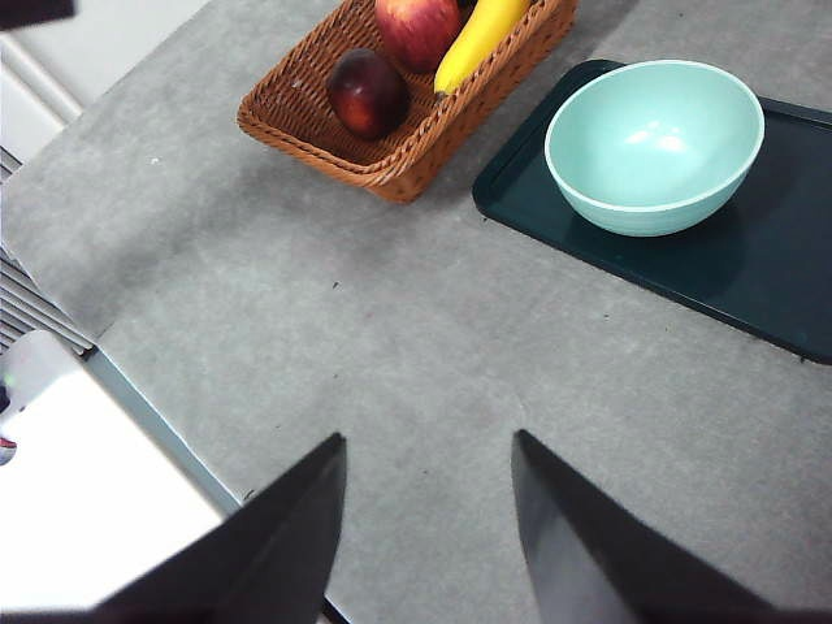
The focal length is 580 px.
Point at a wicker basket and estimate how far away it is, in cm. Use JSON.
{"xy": [287, 113], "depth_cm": 51.8}
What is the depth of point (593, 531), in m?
0.08
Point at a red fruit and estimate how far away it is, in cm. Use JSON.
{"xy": [368, 94], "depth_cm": 46.1}
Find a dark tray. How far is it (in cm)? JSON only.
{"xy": [752, 267], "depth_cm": 34.2}
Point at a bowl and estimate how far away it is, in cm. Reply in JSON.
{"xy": [654, 143], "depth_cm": 39.8}
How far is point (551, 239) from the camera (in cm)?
39.5
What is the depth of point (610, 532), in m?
0.08
